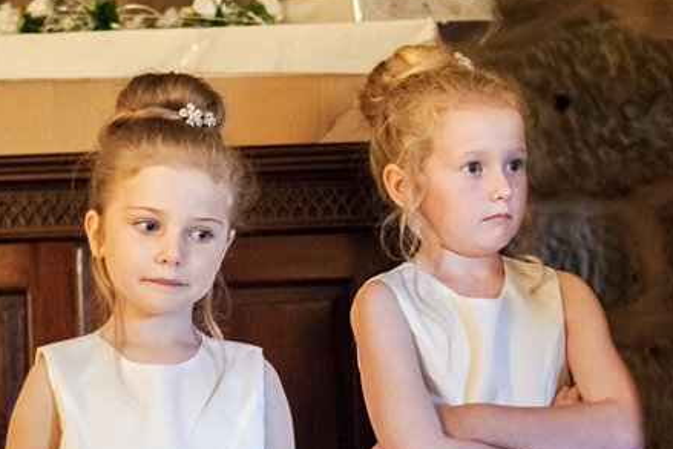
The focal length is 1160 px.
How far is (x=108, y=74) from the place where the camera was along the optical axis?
1792mm

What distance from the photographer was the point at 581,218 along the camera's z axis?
2.22 metres

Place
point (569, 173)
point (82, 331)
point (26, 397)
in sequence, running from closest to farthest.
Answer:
1. point (26, 397)
2. point (82, 331)
3. point (569, 173)

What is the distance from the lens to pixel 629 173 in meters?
2.20

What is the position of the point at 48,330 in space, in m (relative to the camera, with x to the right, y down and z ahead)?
(-0.44, 0.16, 1.76)

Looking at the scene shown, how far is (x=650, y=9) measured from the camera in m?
2.26

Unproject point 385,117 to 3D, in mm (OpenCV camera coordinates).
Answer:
(67, -150, 1670)

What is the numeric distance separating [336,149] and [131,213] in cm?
47

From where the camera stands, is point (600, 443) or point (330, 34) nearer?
point (600, 443)

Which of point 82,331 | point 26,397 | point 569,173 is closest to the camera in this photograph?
point 26,397

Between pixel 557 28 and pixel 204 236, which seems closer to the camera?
pixel 204 236

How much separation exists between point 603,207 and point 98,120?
0.97 m

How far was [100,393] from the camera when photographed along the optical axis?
55.2 inches

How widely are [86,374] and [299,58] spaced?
65 cm

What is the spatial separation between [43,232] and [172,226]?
439 mm

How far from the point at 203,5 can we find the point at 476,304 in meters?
0.72

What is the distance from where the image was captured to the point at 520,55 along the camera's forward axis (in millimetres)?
2326

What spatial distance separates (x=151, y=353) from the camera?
4.77 ft

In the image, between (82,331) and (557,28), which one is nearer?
(82,331)

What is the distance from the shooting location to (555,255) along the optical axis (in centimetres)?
222

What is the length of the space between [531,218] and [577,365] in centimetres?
59

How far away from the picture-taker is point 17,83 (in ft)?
5.82

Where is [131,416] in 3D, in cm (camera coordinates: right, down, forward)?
(-25, 23, 140)
